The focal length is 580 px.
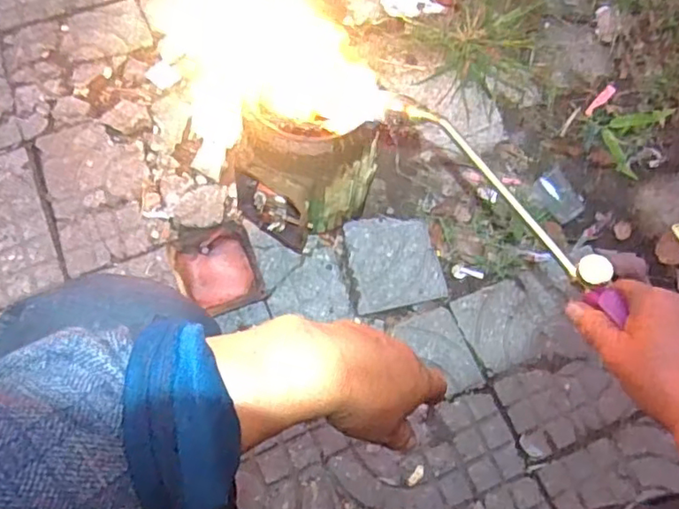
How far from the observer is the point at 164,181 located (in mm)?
898

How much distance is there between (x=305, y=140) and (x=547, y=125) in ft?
1.619

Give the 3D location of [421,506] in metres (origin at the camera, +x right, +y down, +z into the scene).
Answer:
(0.107, 0.330, 0.757)

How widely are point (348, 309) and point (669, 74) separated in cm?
71.6

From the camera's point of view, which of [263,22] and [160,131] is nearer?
[160,131]

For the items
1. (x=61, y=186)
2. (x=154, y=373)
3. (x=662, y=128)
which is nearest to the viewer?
(x=154, y=373)

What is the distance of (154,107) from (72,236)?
0.254 m

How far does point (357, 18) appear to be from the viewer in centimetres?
104.4

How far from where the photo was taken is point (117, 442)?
0.908 feet

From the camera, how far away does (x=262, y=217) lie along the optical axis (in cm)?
77.3

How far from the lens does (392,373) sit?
383 mm

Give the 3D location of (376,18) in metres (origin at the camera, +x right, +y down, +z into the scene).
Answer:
(0.066, -0.422, 1.038)

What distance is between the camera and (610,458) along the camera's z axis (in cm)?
79.5

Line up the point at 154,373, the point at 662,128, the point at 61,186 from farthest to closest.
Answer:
the point at 662,128 → the point at 61,186 → the point at 154,373

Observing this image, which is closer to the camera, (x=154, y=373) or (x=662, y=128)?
(x=154, y=373)

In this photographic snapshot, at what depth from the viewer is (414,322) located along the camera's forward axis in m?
0.855

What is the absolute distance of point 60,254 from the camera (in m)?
0.852

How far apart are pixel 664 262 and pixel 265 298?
2.064ft

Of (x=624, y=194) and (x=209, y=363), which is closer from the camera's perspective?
(x=209, y=363)

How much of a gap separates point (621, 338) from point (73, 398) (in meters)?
0.361

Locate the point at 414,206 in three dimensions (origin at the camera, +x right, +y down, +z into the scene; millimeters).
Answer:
(120, -77, 932)

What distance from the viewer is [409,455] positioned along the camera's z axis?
778 millimetres

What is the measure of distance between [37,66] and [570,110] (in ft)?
2.980
